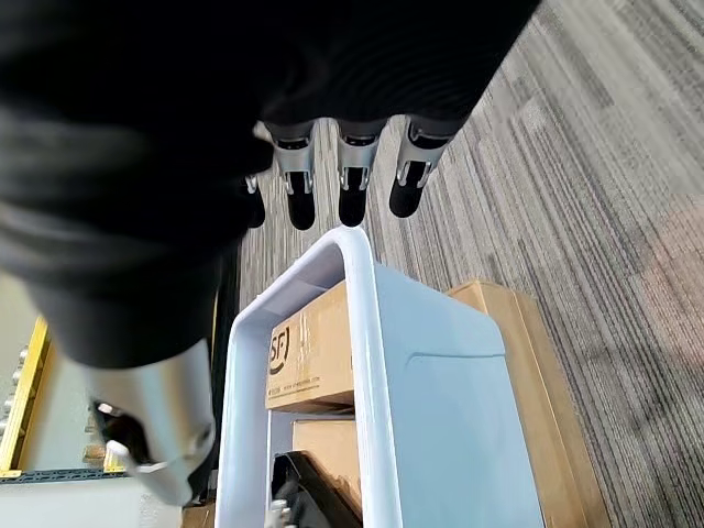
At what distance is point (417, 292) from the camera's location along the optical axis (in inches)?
13.69

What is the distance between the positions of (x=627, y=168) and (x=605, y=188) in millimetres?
34

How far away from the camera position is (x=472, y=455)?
318mm

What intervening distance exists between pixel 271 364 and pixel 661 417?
487mm

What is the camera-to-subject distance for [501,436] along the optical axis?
0.362 meters

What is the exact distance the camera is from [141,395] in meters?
0.069

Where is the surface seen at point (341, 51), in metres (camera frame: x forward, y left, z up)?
(0.062, -0.001, 0.041)

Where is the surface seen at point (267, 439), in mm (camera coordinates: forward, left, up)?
(524, 101, -239)

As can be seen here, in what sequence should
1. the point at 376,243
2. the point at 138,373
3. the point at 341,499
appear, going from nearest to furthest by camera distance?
the point at 138,373 → the point at 341,499 → the point at 376,243

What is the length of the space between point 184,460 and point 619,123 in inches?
26.03

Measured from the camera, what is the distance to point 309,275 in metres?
0.400

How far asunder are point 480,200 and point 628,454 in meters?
0.446

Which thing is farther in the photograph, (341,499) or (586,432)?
(586,432)

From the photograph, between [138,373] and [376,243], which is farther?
[376,243]

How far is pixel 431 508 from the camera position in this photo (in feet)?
0.861

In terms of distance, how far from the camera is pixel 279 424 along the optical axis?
20.66 inches

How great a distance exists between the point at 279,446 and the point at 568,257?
0.511 m

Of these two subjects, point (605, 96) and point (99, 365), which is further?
point (605, 96)

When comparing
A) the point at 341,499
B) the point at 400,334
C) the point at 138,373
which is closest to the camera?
the point at 138,373

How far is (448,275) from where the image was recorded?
0.692 meters

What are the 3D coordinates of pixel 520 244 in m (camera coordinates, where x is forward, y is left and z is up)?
(0.580, -0.310, 0.060)

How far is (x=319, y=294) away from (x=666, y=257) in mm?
434

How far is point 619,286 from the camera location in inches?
18.17
